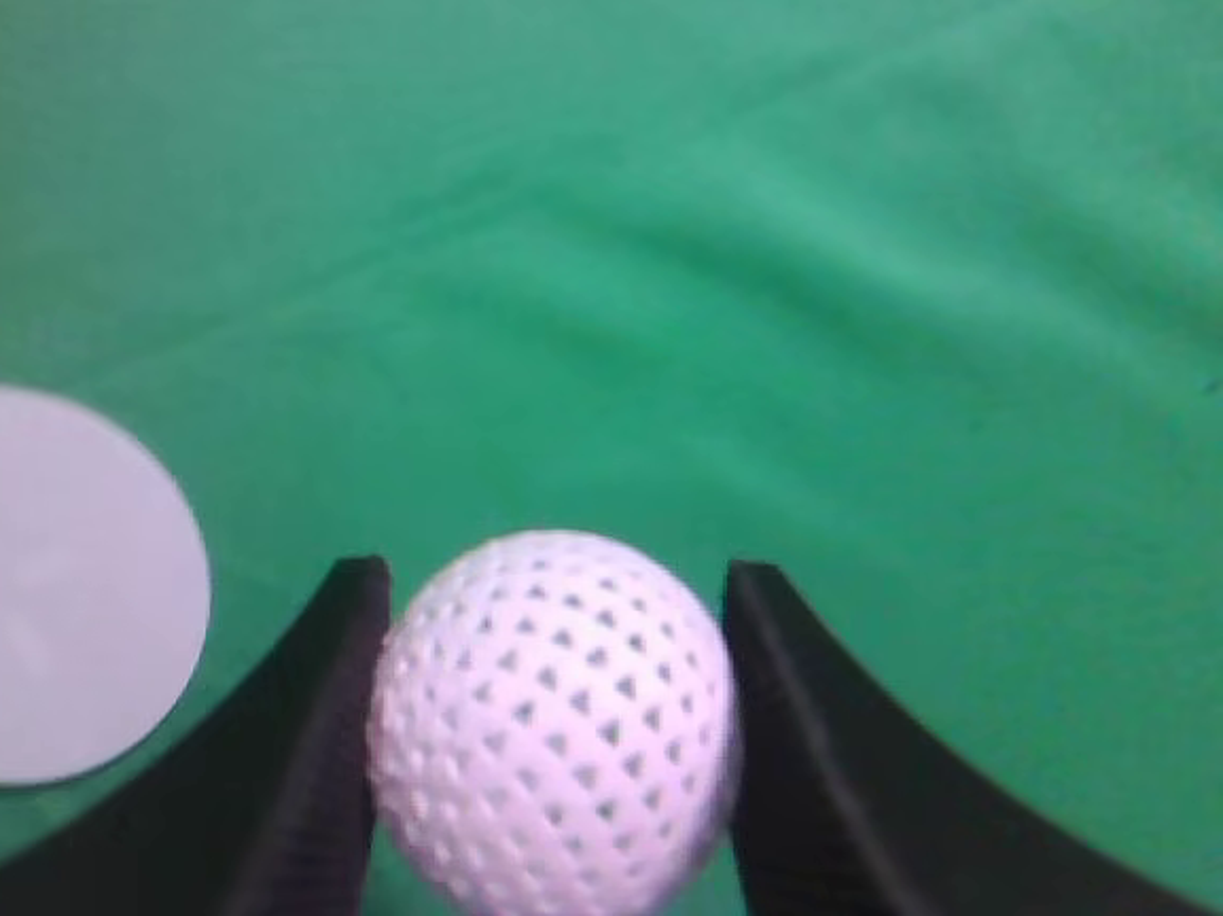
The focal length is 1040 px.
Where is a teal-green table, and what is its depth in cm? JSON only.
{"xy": [759, 217], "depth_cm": 25.9}
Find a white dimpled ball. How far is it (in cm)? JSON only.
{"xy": [556, 724], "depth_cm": 9.1}
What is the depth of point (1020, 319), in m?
0.253
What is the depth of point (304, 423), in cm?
28.4
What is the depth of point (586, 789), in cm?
9.0
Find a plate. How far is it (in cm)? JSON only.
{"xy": [15, 579], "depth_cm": 29.5}
